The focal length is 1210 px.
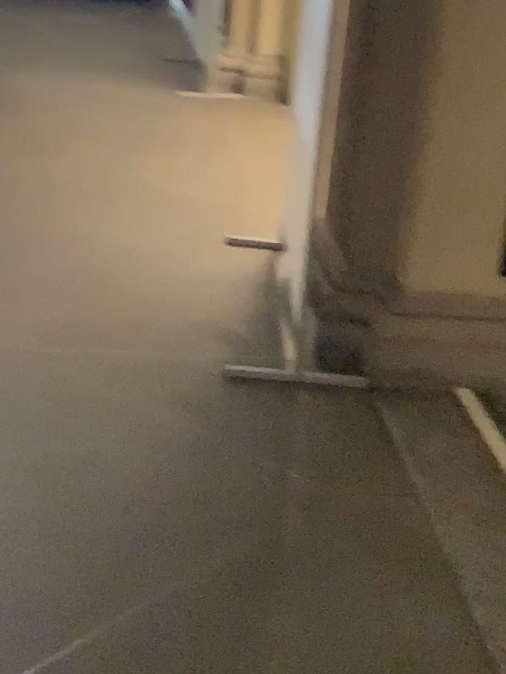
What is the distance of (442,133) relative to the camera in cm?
341

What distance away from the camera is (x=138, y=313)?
12.9ft

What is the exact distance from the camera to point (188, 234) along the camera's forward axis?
472 centimetres

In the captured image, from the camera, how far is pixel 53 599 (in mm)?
2482

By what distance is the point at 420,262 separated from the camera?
3.58 m

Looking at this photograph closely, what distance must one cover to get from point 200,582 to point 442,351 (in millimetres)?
1283

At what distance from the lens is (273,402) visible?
11.2 ft

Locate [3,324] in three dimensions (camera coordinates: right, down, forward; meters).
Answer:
(-0.77, -0.04, 3.73)

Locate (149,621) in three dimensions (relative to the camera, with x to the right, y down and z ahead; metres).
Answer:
(-0.20, 0.56, 2.44)

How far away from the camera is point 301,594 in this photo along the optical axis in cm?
257

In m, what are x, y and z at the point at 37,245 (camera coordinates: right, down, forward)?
(-0.79, -0.34, 4.41)

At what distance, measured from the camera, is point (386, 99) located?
11.6ft

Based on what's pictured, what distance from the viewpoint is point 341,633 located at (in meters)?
2.46
